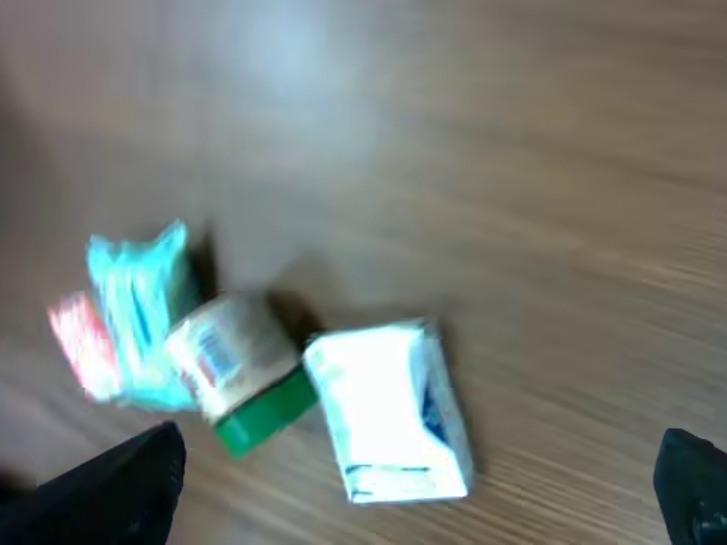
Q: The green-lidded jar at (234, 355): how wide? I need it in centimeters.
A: About 6.1 cm.
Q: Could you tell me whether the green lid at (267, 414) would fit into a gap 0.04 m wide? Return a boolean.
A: true
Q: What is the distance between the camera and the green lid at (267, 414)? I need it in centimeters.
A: I'd say 28.2 cm.
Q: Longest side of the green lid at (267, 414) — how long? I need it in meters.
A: It measures roughly 0.058 m.
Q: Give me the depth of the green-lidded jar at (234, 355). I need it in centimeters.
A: 28.3 cm, roughly.
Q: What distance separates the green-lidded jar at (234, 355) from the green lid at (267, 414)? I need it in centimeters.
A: Around 3.9 cm, point to point.
